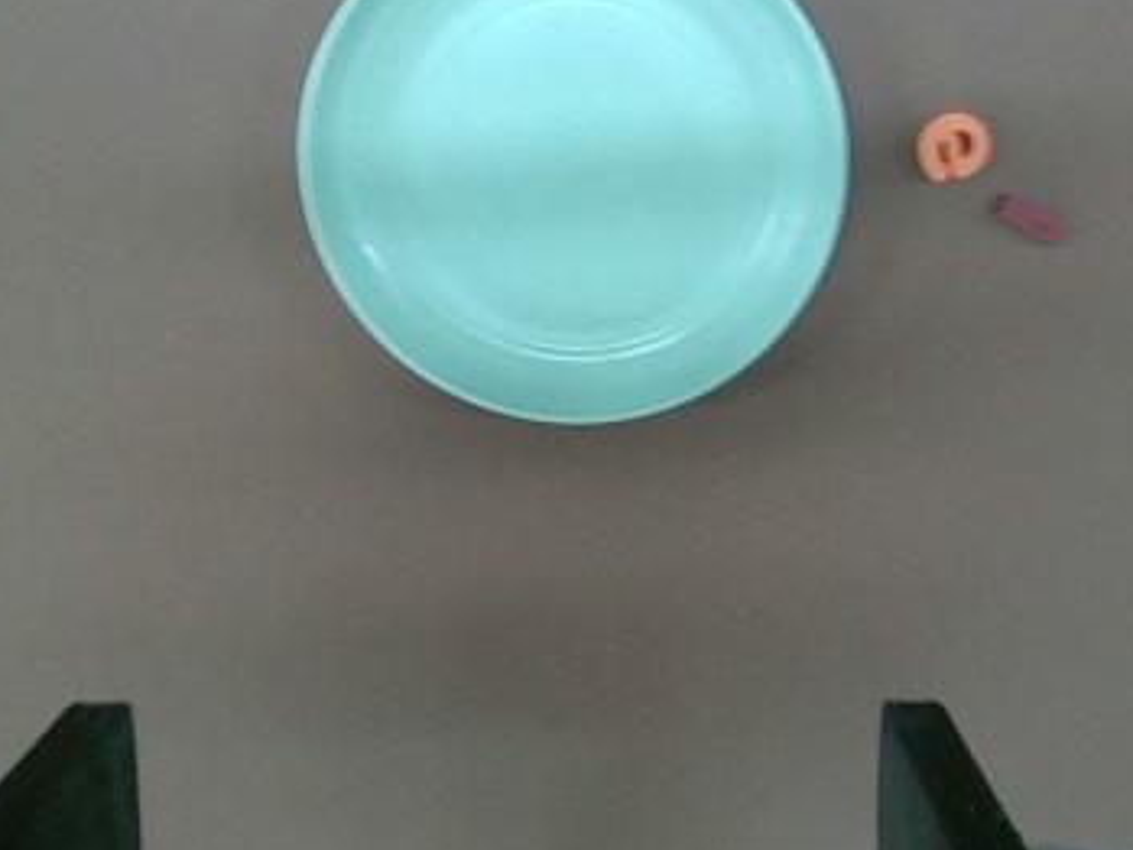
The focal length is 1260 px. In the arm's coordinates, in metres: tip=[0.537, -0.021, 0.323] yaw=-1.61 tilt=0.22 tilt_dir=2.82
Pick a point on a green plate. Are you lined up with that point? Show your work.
Green plate: at (576, 157)
Going straight down, the gripper lands at: (614, 166)
Gap right in the picture ≈ -0.014 m
Gap up in the picture ≈ 0.003 m
Picture right, in the arm's axes = (cos(yaw), sin(yaw)) = (cos(-1.61), sin(-1.61)) = (-0.039, -0.999)
Picture up, in the arm's axes = (-sin(yaw), cos(yaw)) = (0.999, -0.039)
Move = gap right × picture right + gap up × picture up = -0.014 × (-0.039, -0.999) + 0.003 × (0.999, -0.039) = (0.004, 0.014) m
Target = tip + move = (0.537, -0.021) + (0.004, 0.014) = (0.541, -0.007) m
Distance to move = √(0.004² + 0.014²) = 0.015 m
Lined up (within 0.02 m)? 0.015 < 0.02, so yes
